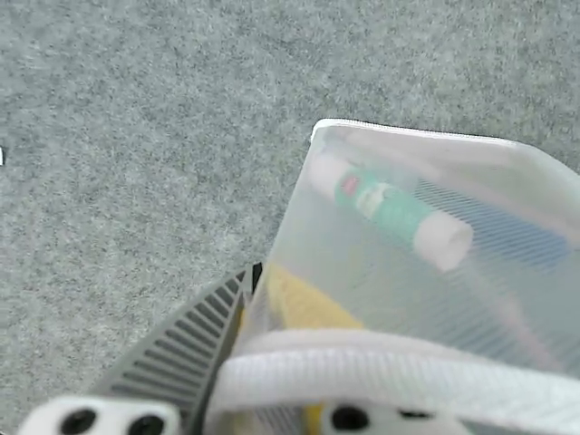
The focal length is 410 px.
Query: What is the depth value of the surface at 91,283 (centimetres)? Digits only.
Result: 23
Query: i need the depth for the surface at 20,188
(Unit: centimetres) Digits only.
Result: 22
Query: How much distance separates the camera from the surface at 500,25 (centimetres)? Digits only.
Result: 24
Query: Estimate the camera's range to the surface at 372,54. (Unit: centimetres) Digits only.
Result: 23
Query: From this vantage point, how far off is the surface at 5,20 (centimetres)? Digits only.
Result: 20
